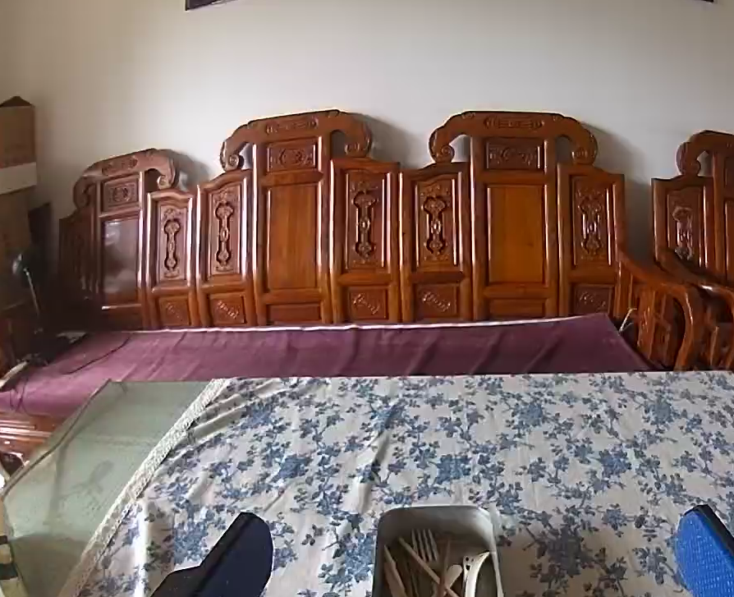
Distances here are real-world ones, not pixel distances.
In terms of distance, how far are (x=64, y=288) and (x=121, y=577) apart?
5.458 feet

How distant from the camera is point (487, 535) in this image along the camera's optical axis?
49.2 cm

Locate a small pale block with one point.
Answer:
[2,549]

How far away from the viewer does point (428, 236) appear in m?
1.546

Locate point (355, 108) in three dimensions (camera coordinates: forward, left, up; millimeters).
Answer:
(1577, 60, 619)

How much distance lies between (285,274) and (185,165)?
586mm

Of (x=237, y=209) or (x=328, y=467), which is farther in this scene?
(x=237, y=209)

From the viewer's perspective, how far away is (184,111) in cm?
167.5

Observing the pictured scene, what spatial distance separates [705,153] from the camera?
1350 millimetres

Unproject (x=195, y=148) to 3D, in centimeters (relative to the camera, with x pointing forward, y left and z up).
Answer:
(170.2, 63.2, 54.7)

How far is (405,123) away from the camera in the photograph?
5.114ft

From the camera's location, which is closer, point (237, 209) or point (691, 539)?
point (691, 539)

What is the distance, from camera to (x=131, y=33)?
1.623 meters

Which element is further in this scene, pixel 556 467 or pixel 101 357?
pixel 101 357

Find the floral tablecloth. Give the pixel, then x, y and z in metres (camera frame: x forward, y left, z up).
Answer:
[559, 455], at (0.650, -0.269, -0.220)

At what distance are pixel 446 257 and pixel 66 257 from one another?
1.515 m

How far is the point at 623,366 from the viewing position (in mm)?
1109

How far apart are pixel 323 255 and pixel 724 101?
144.9cm

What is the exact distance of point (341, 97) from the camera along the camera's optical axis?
61.95 inches
